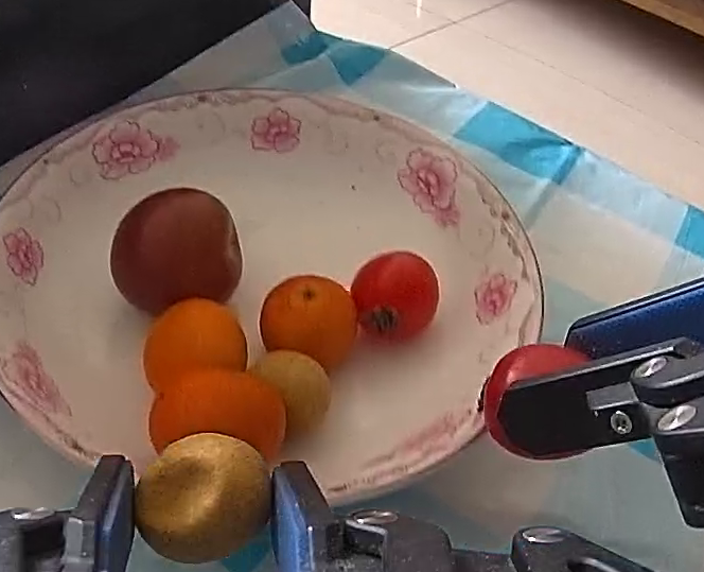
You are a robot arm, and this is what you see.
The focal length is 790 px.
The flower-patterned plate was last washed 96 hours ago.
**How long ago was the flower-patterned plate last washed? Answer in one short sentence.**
The plate was last washed 96 hours ago.

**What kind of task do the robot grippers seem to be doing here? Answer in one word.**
Sorting

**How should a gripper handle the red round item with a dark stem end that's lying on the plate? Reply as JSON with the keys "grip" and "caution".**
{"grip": "gentle, from both sides", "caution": "avoid squeezing hard, as it may bruise or split"}

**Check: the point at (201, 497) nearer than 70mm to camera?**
No.

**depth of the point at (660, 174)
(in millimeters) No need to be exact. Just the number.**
890

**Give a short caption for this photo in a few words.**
Robot grippers handling fruit over a plate

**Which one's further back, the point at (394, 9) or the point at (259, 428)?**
point at (394, 9)

